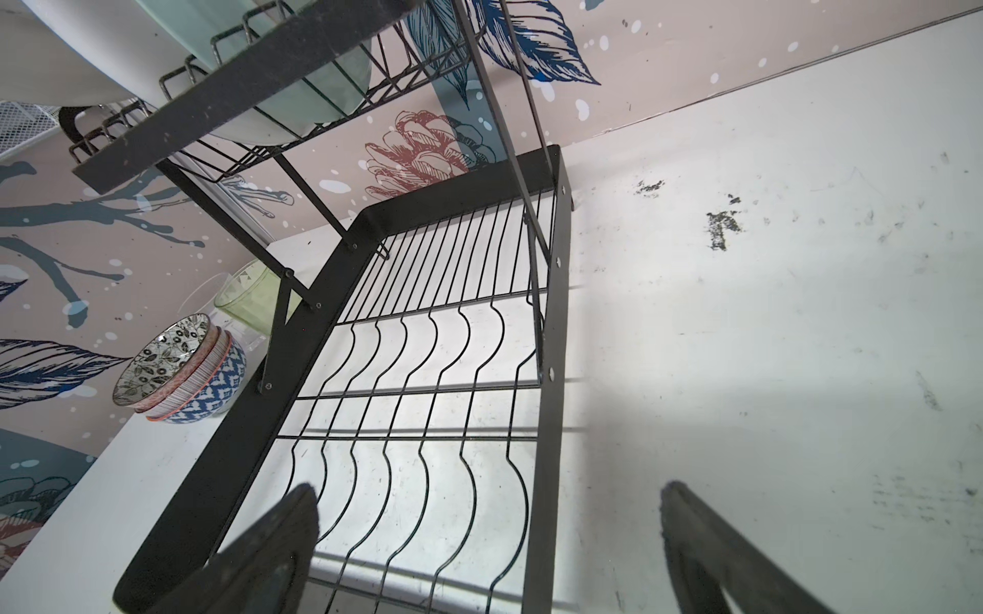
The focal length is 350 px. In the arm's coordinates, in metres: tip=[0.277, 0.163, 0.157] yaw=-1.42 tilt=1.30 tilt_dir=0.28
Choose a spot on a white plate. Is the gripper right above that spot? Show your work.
White plate: at (114, 35)
Going straight down, the gripper lands at: (598, 587)
Error right in the picture ≈ -0.131 m
Error up in the picture ≈ 0.171 m
Picture right, in the arm's axes = (cos(yaw), sin(yaw)) = (cos(-1.42), sin(-1.42)) = (0.150, -0.989)
Picture up, in the arm's axes = (-sin(yaw), cos(yaw)) = (0.989, 0.150)
Move = error right · picture right + error up · picture up = -0.131 · (0.150, -0.989) + 0.171 · (0.989, 0.150) = (0.149, 0.155) m
Goal = tip + move = (0.277, 0.163) + (0.149, 0.155) = (0.426, 0.318) m
Distance to move = √(0.149² + 0.155²) = 0.215 m
Lined up (within 0.02 m)? 0.215 ≥ 0.02, so no
